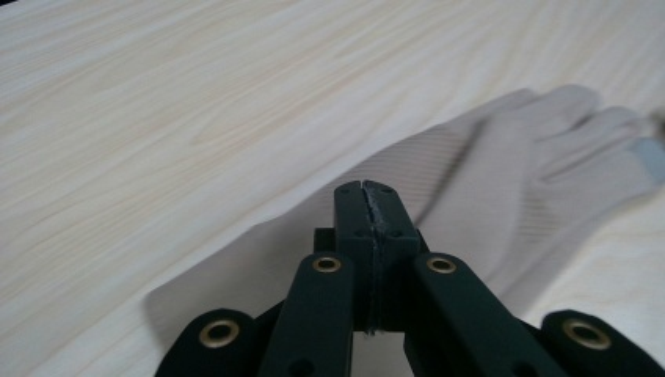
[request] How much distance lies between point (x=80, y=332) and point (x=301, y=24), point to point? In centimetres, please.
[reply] Roughly 20.3 centimetres.
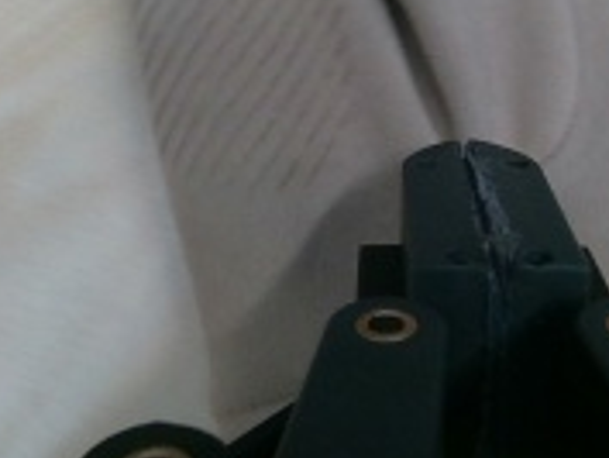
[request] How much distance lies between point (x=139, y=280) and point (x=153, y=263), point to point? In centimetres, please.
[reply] Roughly 0.3 centimetres.
